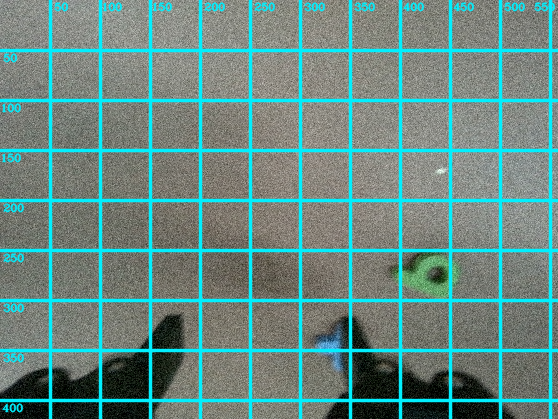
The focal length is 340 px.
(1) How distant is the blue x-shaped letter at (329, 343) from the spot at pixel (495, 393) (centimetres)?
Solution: 11.0 centimeters
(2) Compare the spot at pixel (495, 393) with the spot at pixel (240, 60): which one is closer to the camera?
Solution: the spot at pixel (240, 60)
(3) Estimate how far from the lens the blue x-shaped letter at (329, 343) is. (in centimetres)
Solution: 19.8 centimeters
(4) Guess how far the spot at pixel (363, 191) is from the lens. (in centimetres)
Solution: 18.6 centimeters
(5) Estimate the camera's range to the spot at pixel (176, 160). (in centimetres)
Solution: 18.9 centimeters
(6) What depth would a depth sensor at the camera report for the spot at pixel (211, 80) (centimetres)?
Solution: 17.9 centimeters
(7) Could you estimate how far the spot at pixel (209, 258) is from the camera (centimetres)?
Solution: 20.1 centimeters
